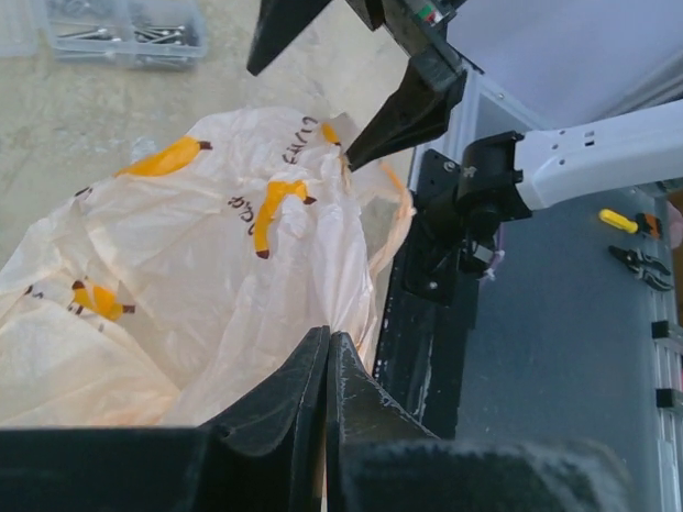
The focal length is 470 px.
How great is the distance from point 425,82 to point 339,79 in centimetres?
37.9

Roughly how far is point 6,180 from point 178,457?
16.90 inches

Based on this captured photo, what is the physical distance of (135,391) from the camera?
8.32 inches

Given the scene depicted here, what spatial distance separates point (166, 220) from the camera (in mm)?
231

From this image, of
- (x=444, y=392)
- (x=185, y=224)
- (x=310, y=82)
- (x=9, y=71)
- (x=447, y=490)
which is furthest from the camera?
(x=310, y=82)

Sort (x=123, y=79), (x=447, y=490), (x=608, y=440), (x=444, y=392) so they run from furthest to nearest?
(x=608, y=440) > (x=444, y=392) > (x=123, y=79) > (x=447, y=490)

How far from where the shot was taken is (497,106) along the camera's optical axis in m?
0.727

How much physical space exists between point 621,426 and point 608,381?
2.52 inches

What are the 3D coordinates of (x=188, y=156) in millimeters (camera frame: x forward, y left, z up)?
(245, 78, 51)

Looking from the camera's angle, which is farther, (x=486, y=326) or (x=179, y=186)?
(x=486, y=326)

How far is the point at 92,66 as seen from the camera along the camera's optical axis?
0.433 m

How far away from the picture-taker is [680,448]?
69.2 cm

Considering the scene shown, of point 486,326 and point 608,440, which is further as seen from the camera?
point 608,440

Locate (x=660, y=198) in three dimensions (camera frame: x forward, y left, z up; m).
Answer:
(0.893, -0.620, 0.112)

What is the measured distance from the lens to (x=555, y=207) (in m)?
0.725

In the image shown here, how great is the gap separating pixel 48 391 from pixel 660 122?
464 mm

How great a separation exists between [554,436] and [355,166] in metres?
0.478

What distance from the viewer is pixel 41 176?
1.268 feet

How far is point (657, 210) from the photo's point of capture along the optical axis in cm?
87.4

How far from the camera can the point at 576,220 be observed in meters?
0.743

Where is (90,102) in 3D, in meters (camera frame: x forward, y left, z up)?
(0.423, 0.222, 0.136)

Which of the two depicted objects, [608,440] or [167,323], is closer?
[167,323]

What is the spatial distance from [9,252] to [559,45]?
2.277 ft
